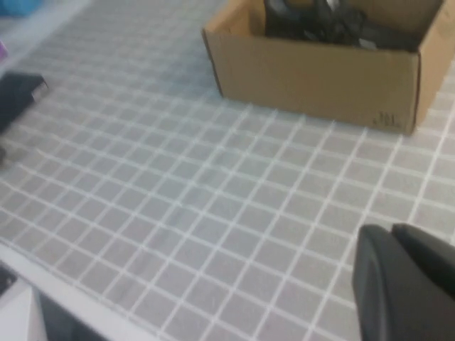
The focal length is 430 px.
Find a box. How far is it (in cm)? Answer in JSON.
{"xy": [381, 89], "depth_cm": 54.9}
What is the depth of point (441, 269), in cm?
8.3
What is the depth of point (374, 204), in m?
0.52
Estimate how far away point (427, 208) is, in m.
0.50
